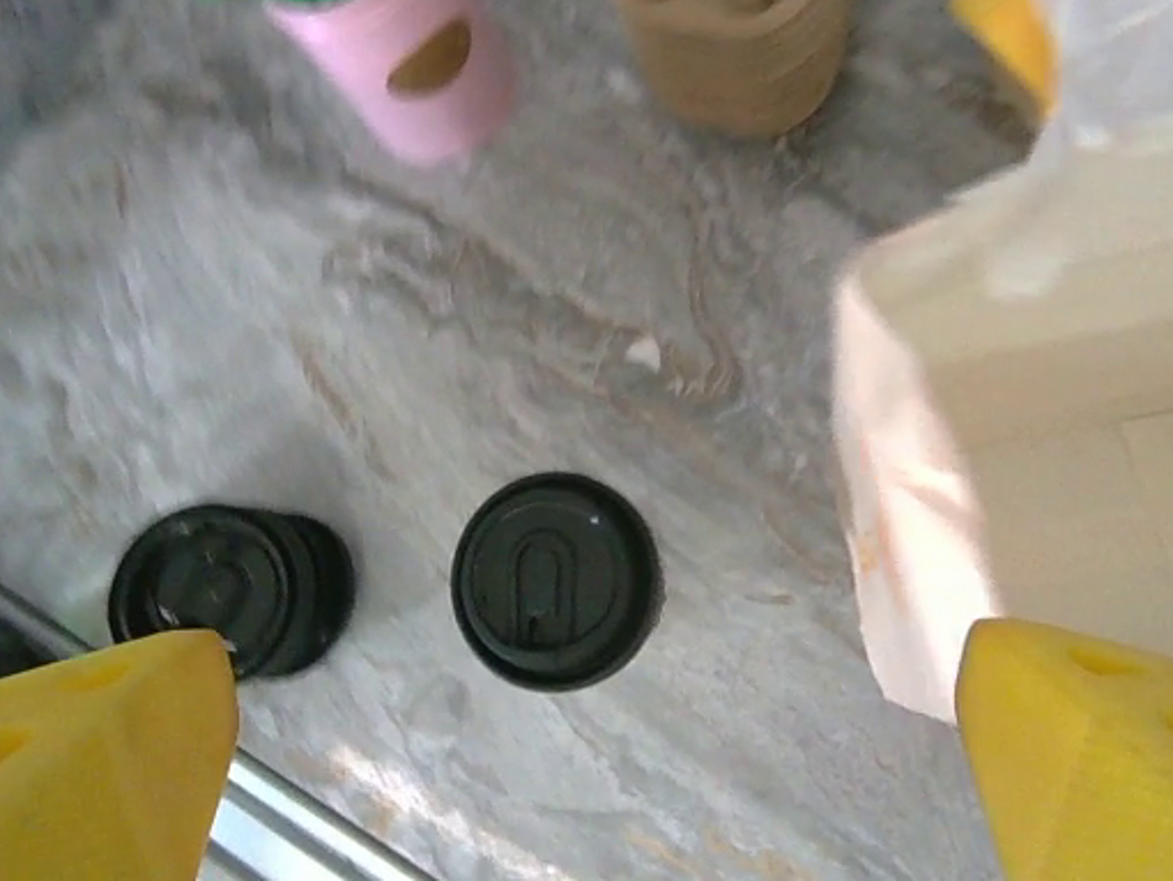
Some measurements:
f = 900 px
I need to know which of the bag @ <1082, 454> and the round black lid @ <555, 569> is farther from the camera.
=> the bag
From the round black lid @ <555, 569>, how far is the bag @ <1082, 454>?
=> 271 mm
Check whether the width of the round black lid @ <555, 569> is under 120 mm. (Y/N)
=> Y
